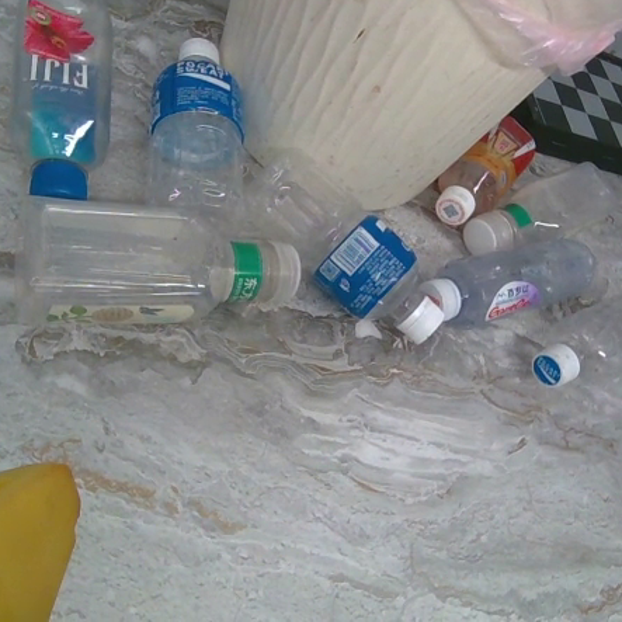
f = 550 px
Prompt: Panning which way, left or right, would be sensible if you want the Fiji bottle at 59,89 centred in the shot?
Response: left

Prompt: Would moving the blue-white cap at 559,364 rightward in the camera view bring it horizontally closer to the Fiji bottle at 59,89?
Response: no

